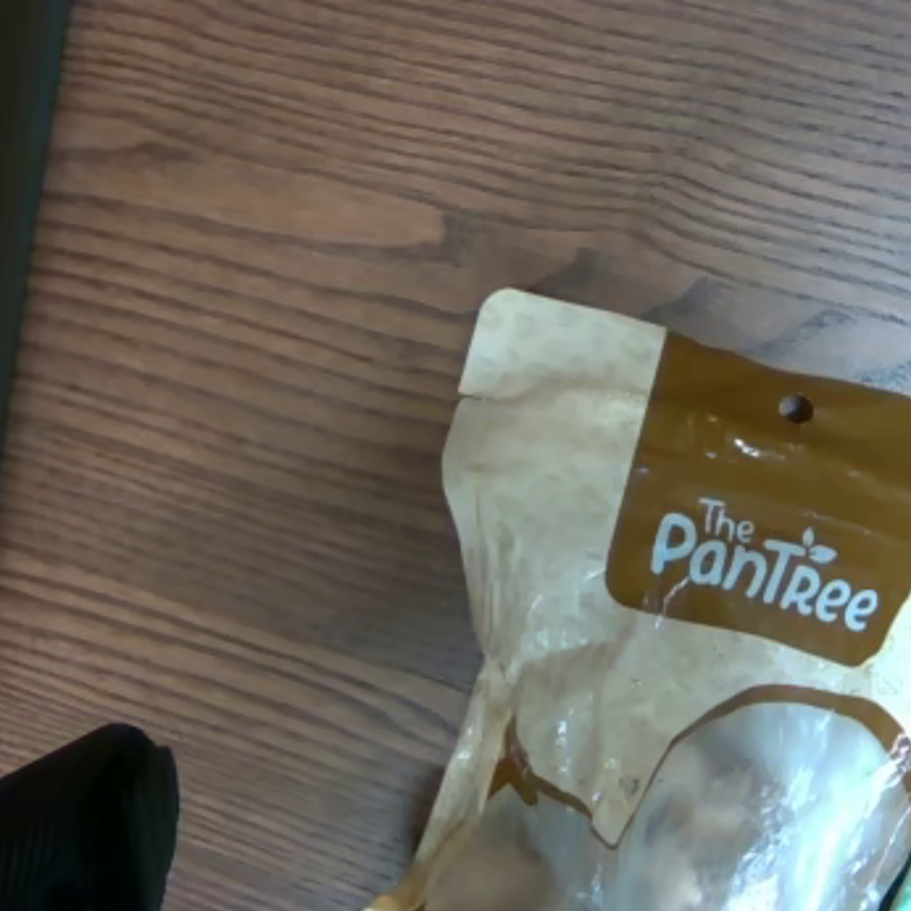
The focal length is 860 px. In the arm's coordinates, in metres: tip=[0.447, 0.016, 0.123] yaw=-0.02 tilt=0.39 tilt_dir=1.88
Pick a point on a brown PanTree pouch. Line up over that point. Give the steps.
Brown PanTree pouch: pixel (780, 551)
Spot straight below the gripper: (620, 599)
Offset right in the picture ~ 0.033 m
Offset up in the picture ~ 0.010 m
Picture right, in the arm's axes = (cos(yaw), sin(yaw)) = (cos(-0.02), sin(-0.02)) = (1.000, -0.020)
Picture up, in the arm's axes = (-sin(yaw), cos(yaw)) = (0.020, 1.000)
Move = offset right * picture right + offset up * picture up = 0.033 * (1.000, -0.020) + 0.010 * (0.020, 1.000) = (0.033, 0.009) m
New position = tip + move = (0.447, 0.016) + (0.033, 0.009) = (0.480, 0.025) m
Distance to move = sqrt(0.033**2 + 0.009**2) = 0.034 m
Lined up to begin with (within 0.02 m)? 0.034 >= 0.02, so no
